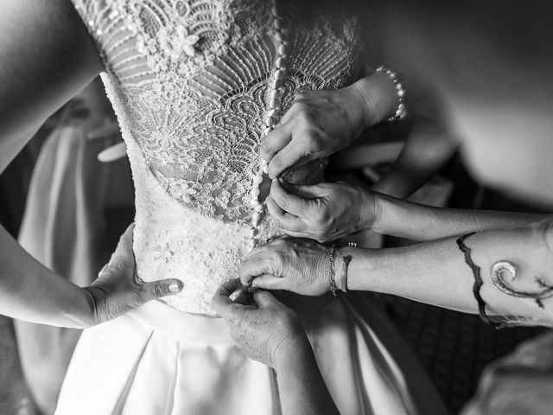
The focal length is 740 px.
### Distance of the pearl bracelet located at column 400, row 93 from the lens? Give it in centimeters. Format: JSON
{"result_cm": 82.2}

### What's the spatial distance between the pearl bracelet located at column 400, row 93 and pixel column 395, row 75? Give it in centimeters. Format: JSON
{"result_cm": 2.3}

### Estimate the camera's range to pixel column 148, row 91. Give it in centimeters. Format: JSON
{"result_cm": 71.0}

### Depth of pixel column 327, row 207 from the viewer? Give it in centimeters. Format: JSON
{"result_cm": 80.7}

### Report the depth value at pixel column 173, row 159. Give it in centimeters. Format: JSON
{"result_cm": 78.7}

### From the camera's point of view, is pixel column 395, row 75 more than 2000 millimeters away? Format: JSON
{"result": false}

